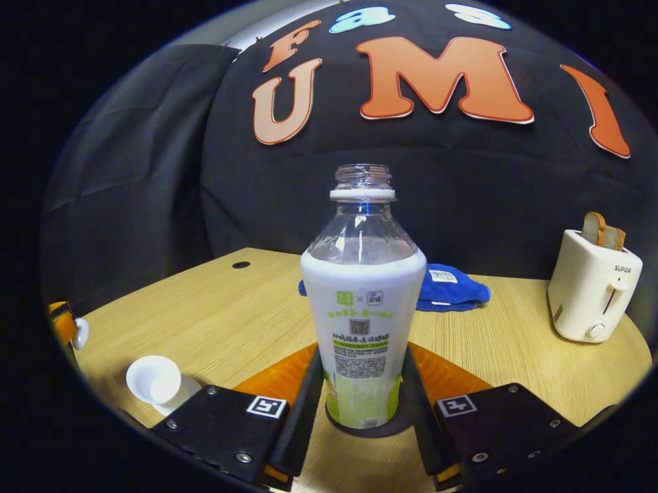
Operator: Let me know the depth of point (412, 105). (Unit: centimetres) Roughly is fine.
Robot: 34
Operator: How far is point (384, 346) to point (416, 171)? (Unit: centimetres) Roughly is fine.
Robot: 41
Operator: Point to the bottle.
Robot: (362, 307)
